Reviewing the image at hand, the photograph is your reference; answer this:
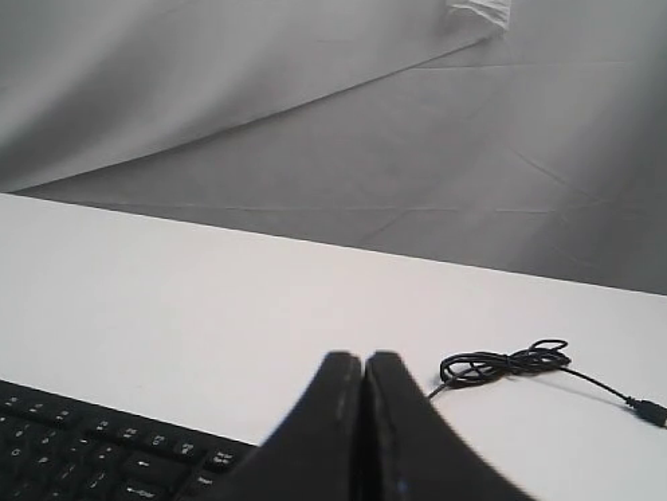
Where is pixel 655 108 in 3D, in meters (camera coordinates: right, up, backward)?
(0.486, 0.215, -0.992)

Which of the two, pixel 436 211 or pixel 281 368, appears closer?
pixel 281 368

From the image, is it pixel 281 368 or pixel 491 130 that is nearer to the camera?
pixel 281 368

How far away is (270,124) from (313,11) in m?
0.205

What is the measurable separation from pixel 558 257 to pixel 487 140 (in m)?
0.234

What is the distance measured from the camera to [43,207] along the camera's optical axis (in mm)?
811

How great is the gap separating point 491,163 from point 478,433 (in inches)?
28.05

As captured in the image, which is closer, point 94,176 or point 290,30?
point 290,30

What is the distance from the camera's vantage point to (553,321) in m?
0.601

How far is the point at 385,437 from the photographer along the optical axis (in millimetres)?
88

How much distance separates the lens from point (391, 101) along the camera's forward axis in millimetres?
1095

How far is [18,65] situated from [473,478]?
1326mm

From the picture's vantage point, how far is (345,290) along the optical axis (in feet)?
2.102

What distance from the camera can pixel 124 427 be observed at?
40.8cm

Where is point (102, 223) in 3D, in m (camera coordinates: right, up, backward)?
(-0.265, 0.031, -0.772)

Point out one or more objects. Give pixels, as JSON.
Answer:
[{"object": "coiled cable", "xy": [509, 363]}]

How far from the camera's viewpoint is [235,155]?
3.942 feet

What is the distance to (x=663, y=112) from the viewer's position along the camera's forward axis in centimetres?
99.0
